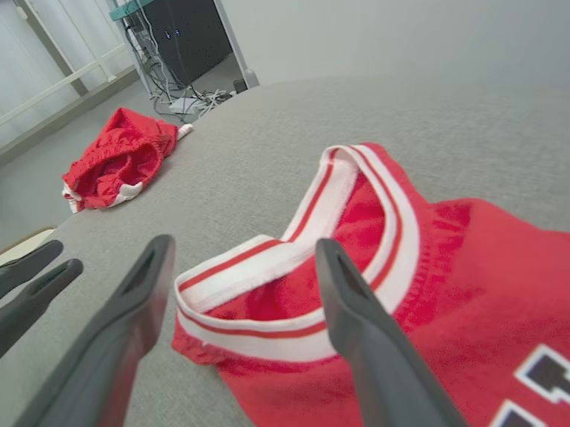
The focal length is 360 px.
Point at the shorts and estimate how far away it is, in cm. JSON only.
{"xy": [118, 158], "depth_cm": 42.4}
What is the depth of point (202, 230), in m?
0.298
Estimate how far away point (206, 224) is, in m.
0.303
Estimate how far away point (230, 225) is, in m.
0.290
